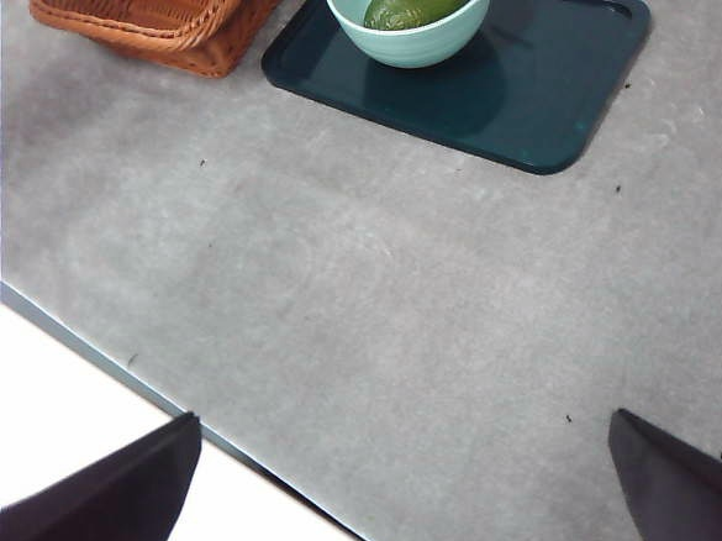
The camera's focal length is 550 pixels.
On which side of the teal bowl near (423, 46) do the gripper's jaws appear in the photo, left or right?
left
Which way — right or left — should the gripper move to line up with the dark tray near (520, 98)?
right
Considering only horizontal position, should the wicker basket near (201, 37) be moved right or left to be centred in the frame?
right
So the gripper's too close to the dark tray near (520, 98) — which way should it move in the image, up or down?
down
